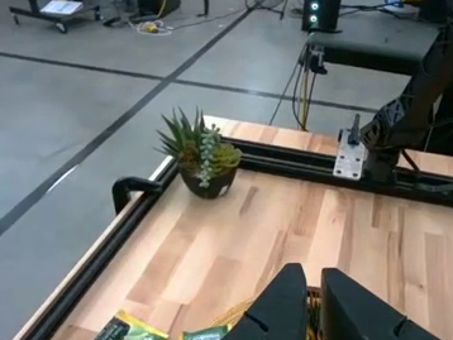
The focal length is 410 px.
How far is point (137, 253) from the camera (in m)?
0.599
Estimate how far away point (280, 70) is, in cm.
338.4
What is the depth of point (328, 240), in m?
0.646
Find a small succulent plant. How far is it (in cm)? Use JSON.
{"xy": [208, 157], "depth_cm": 66.2}
